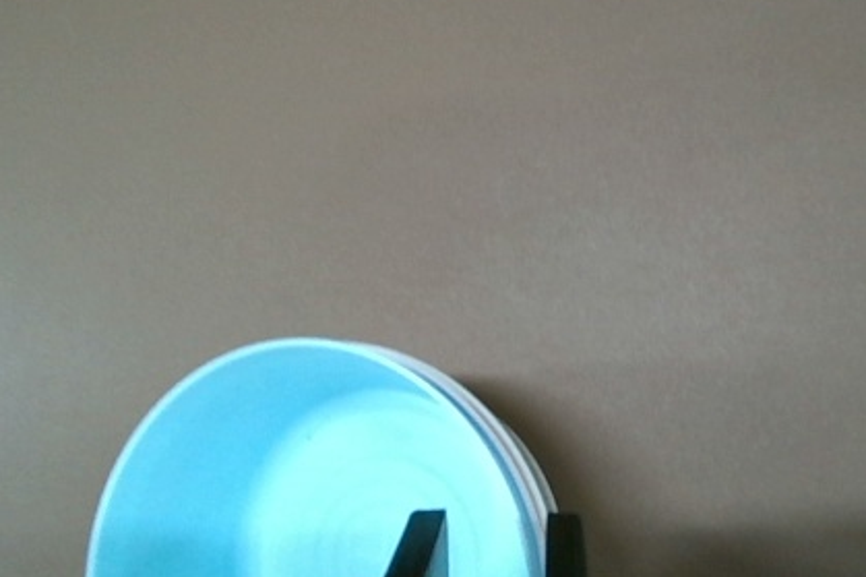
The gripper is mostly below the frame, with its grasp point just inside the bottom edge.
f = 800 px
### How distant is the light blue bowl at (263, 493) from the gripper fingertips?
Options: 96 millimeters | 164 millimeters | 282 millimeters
96 millimeters

